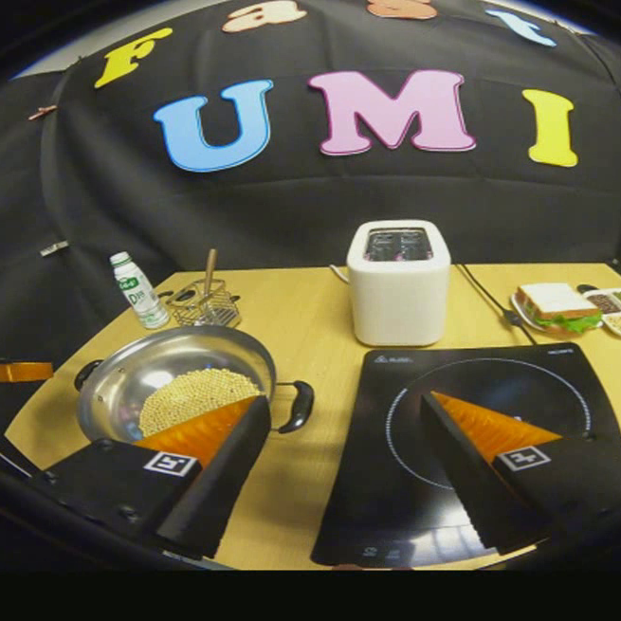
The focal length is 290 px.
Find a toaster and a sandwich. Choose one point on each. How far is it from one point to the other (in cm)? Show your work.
Toaster: pixel (398, 281), depth ≈ 31.9 cm
Sandwich: pixel (556, 307), depth ≈ 33.2 cm
Offset across the image ≈ 25.8 cm
Depth offset = 33.2 - 31.9 = 1.3 cm
Straight-line distance = sqrt(offset across the image^2 + depth offset^2) = sqrt(25.8^2 + 1.3^2) = 25.8 cm
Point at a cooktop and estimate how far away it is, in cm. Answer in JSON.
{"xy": [410, 446], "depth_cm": 21.3}
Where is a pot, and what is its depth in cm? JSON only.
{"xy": [173, 386], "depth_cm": 32.5}
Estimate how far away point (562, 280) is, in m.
0.483
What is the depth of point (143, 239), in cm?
78.1
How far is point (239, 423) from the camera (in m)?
0.111
